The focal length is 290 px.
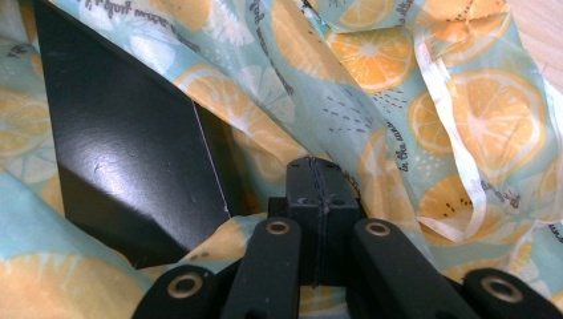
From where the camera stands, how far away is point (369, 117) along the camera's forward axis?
9.4cm

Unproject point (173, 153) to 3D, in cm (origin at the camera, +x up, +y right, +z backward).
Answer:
(0.2, -4.6, -12.4)

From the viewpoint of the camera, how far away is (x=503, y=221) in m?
0.122

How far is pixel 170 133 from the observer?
0.126 m

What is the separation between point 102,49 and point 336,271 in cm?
13.3

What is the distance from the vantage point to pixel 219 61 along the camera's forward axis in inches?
4.51

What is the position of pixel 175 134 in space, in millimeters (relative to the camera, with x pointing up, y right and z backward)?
(11, -46, -126)

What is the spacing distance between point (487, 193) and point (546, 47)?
10.5cm

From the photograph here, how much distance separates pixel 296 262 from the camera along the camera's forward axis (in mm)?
58

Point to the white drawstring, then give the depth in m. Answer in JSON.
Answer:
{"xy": [476, 196], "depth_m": 0.125}

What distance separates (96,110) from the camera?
0.131 metres

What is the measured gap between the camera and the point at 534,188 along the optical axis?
0.128m

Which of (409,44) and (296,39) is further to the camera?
(409,44)

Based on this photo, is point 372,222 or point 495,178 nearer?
point 372,222

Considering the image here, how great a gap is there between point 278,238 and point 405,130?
0.101 meters

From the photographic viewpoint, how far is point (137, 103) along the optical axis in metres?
0.130

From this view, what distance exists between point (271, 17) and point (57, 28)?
4.08 inches

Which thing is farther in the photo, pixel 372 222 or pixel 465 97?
pixel 465 97
